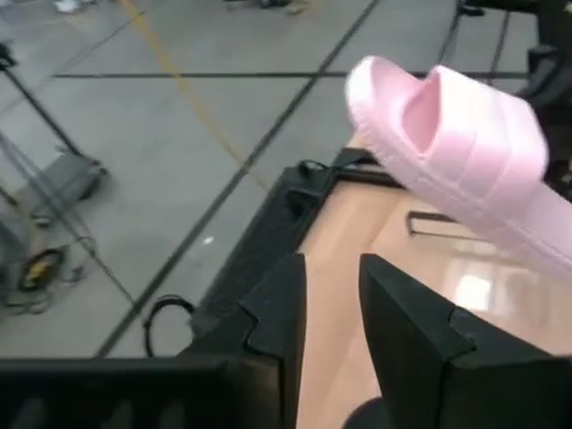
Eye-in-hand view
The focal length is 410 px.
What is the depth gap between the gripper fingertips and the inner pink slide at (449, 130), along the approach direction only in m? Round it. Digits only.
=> 0.15
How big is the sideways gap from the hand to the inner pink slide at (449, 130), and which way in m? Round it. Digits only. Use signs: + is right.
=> 0.08
